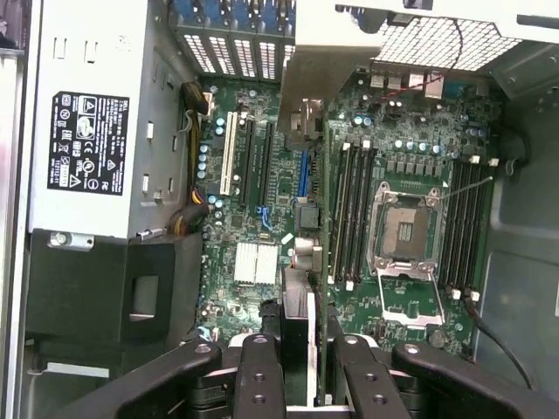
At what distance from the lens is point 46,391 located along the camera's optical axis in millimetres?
249

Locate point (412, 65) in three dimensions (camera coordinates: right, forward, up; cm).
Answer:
(13.1, 33.2, 14.5)

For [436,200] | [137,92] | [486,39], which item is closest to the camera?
[137,92]

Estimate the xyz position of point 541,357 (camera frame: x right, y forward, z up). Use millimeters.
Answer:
(223, 288, -122)

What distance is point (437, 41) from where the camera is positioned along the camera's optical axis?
0.280 metres

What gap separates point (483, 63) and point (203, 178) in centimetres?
29.4

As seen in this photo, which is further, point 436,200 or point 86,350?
point 436,200

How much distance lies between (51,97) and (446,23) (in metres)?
0.285

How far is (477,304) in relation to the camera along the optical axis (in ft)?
1.242

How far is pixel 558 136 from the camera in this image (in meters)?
0.298

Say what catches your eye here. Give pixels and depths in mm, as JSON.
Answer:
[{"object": "gpu", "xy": [299, 335], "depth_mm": 117}, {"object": "bare processor socket", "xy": [402, 230], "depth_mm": 375}]

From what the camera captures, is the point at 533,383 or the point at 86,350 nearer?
the point at 86,350

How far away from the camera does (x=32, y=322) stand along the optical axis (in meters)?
0.230

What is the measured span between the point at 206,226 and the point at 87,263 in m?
0.154

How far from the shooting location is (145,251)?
0.787ft

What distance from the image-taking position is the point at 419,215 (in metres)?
0.373

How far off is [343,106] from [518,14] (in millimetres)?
167

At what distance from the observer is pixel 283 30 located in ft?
0.846
